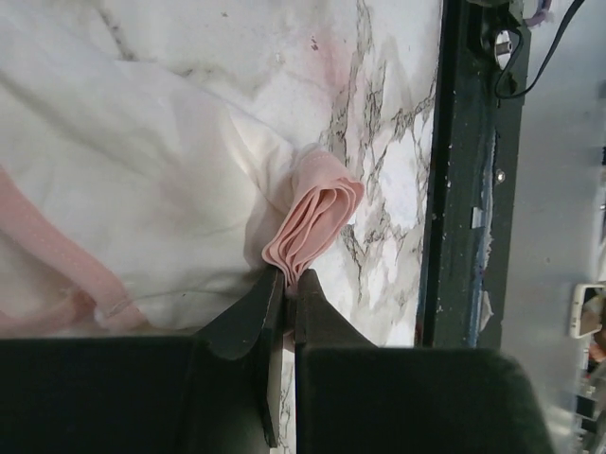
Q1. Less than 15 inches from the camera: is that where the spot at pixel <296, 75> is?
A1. Yes.

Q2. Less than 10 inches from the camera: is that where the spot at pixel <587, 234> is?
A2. No.

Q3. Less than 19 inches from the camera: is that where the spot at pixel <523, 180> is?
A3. Yes.

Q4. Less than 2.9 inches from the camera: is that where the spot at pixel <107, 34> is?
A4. No.

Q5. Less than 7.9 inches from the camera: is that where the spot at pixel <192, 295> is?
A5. Yes.

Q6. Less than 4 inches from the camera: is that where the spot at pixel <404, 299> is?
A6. No.

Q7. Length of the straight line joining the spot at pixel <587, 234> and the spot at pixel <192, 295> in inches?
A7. 26

